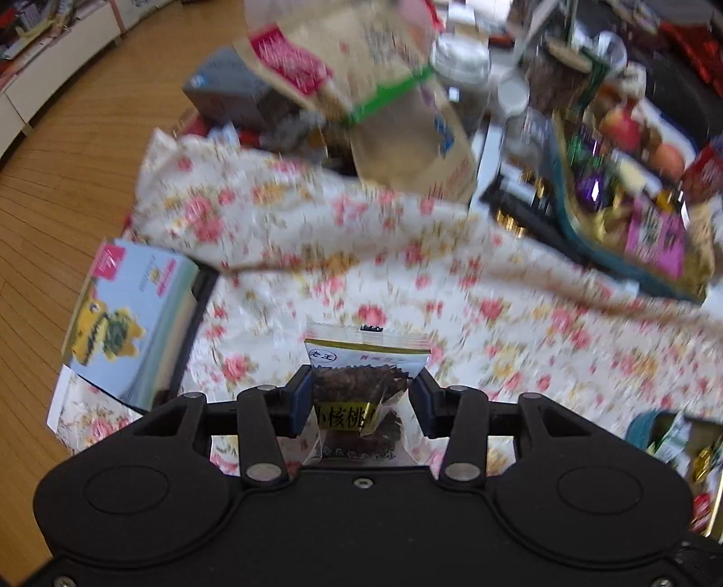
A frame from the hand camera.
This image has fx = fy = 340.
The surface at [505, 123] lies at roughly 37.2 centimetres from the camera.
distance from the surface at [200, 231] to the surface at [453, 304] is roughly 23.0 centimetres
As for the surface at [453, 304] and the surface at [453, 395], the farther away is the surface at [453, 304].
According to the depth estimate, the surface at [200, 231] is 25.7 centimetres from the camera.
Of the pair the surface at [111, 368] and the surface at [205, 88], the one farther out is the surface at [205, 88].
